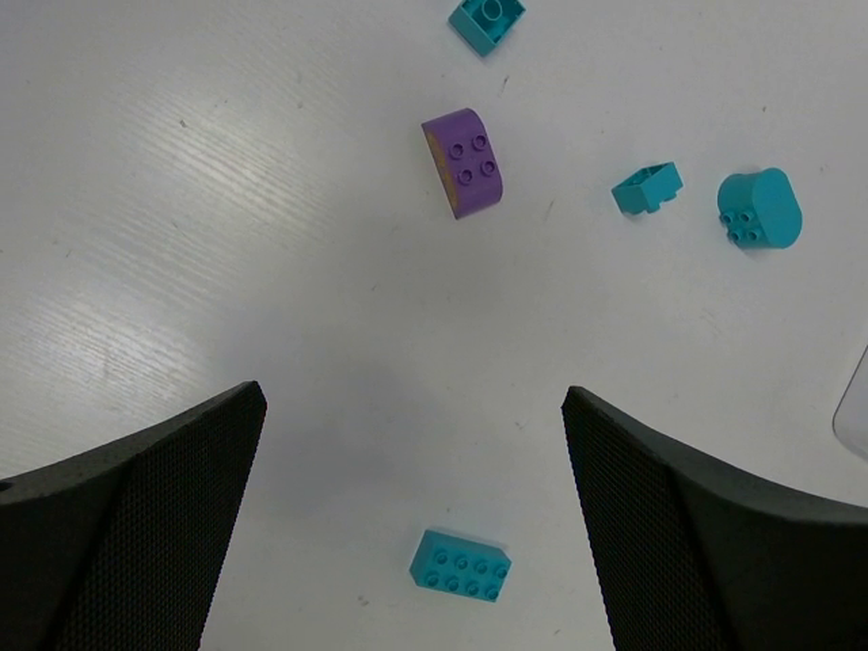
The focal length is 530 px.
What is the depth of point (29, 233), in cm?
27.0
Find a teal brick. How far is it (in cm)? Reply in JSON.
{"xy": [461, 562], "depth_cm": 35.5}
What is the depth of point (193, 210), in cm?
29.3
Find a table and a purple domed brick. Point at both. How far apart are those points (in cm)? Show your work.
Table: at (204, 204), depth ≈ 29.4 cm
Purple domed brick: at (468, 163), depth ≈ 31.9 cm
Difference across the image ≈ 15.2 cm
Depth difference = 31.9 - 29.4 = 2.5 cm
Distance = sqrt(difference across the image^2 + depth difference^2) = sqrt(15.2^2 + 2.5^2) = 15.4 cm
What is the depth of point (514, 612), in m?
0.40
